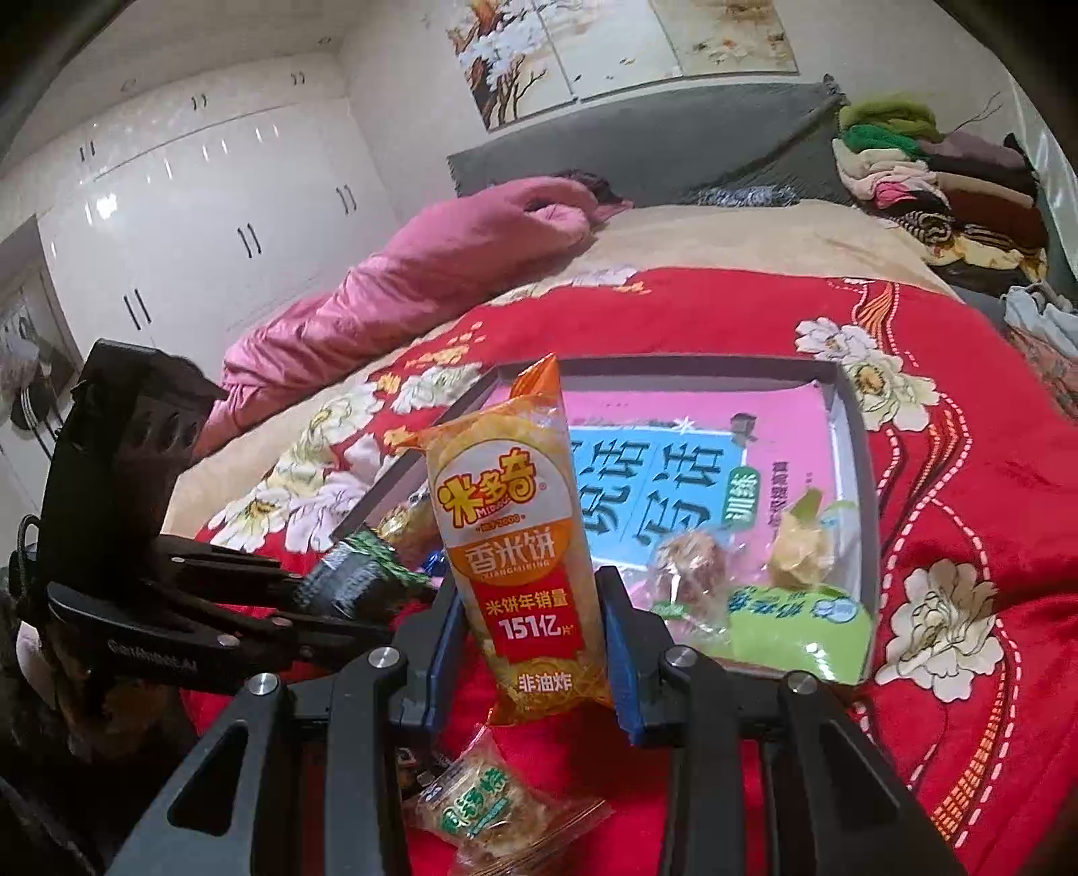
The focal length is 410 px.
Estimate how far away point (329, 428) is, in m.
0.416
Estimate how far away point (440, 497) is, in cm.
10.2
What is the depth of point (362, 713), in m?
0.061
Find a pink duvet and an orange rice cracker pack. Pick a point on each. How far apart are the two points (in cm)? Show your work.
Pink duvet: pixel (465, 251), depth ≈ 73.5 cm
Orange rice cracker pack: pixel (499, 466), depth ≈ 9.9 cm
Offset in the image plane ≈ 45.8 cm
Depth offset = 73.5 − 9.9 = 63.6 cm
Distance = √(offset in the image plane² + depth offset²) = √(45.8² + 63.6²) = 78.4 cm
